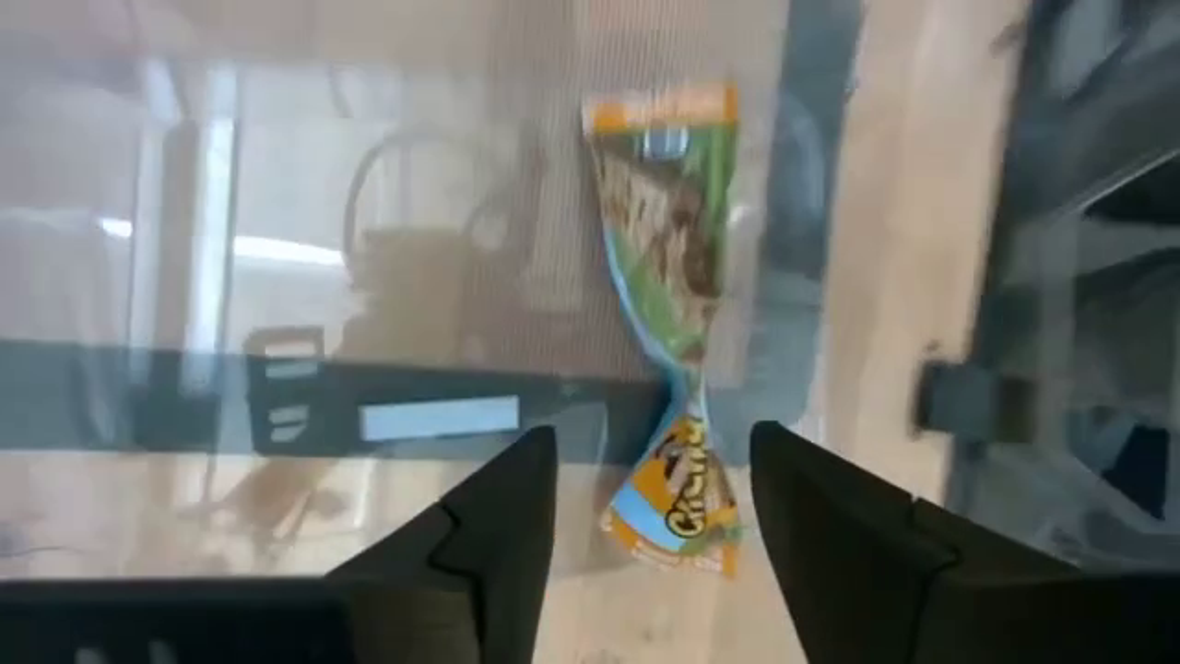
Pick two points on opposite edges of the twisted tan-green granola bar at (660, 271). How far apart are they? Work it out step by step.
Actual span ≈ 13.8 cm
Endpoints: (660, 91), (660, 561)
Span in pixels = 561 - 91 = 470 px
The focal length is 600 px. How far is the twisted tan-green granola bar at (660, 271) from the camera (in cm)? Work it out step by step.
Depth = focal length × actual span / span in pixels = 600 × 13.8 / 470 = 17.6 cm
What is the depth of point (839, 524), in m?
0.07
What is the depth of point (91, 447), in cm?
14.2
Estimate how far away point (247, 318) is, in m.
0.15
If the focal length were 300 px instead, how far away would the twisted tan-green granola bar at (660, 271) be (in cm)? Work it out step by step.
Depth = focal length × actual span / span in pixels = 300 × 13.8 / 470 = 8.8 cm
